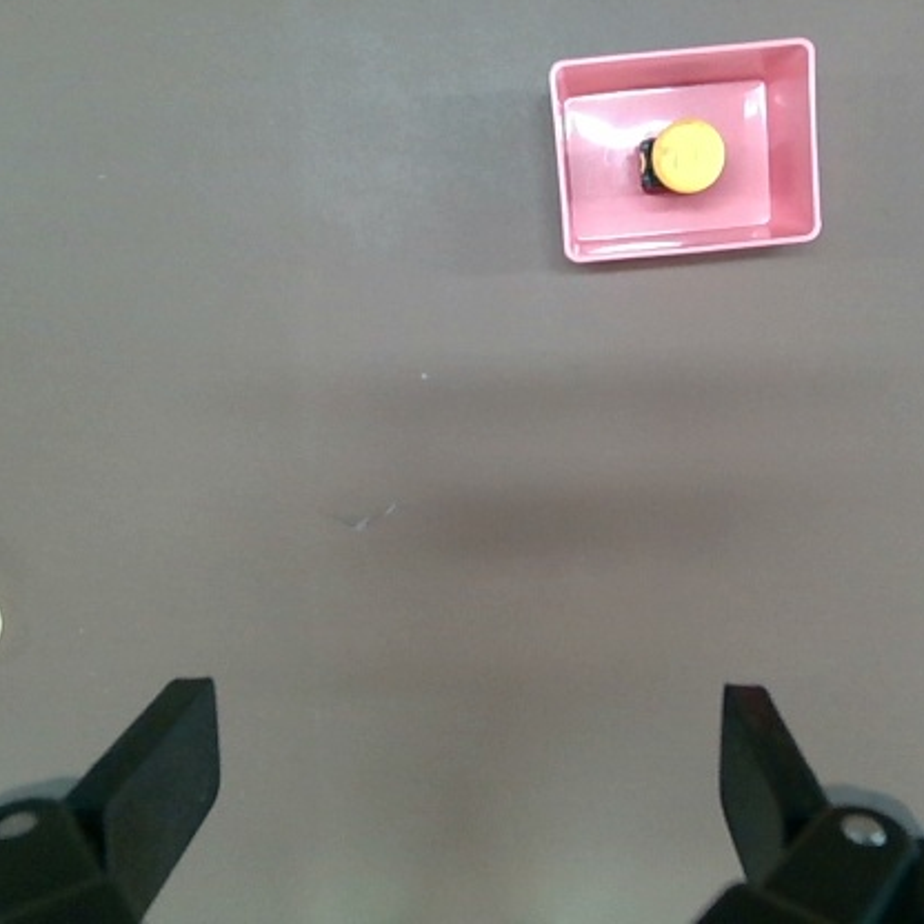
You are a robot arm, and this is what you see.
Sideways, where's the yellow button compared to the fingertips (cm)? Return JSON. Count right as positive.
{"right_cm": 9.7}
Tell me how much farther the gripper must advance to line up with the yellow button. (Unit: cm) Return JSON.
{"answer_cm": 31.5}
